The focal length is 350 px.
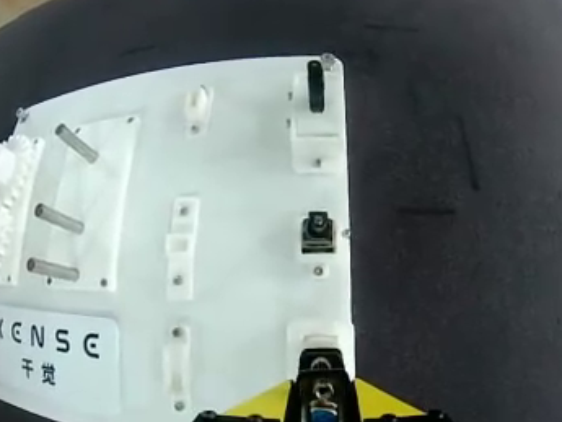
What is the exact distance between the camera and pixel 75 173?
216mm

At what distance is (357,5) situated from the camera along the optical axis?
256mm

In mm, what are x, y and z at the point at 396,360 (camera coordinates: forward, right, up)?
(168, 62, -81)

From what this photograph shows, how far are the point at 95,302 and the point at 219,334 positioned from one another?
0.09 m

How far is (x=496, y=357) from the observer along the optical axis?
0.16m

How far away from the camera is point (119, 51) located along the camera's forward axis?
26.8 centimetres

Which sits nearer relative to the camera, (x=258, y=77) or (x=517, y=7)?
(x=258, y=77)

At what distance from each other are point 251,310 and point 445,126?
171mm

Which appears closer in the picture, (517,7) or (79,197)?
(79,197)

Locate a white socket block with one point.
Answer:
[320,334]

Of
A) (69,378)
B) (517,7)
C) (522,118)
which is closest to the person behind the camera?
(69,378)

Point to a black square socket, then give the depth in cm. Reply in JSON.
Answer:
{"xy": [316, 233], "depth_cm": 16.6}

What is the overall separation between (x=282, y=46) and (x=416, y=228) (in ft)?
0.55

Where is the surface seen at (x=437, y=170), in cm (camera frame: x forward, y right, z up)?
(20.0, 9.7, 2.8)

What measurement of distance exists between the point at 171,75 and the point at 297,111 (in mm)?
113

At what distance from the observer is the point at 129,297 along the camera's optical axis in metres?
0.19

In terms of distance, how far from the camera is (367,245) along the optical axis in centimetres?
19.0

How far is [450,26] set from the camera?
0.24 m

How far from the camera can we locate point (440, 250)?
0.606ft
